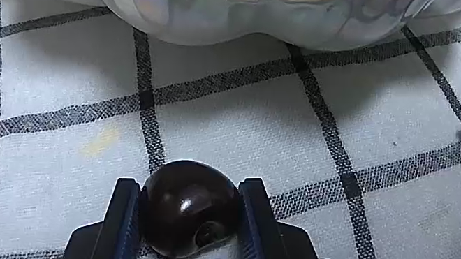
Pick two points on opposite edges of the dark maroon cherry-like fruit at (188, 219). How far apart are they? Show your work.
Physical size: about 2.7 cm
Edge pixels: (188, 160), (188, 255)
Apparent size = 255 - 160 = 95 px
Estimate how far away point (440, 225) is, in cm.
12.0
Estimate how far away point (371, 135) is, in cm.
14.4
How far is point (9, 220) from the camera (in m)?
0.126
